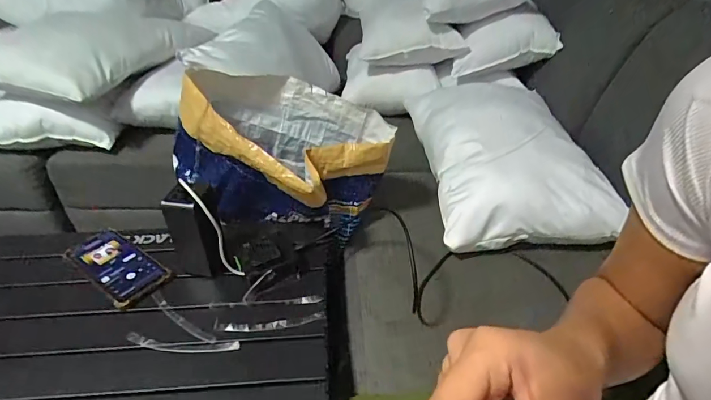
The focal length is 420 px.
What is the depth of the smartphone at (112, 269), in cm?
61.5
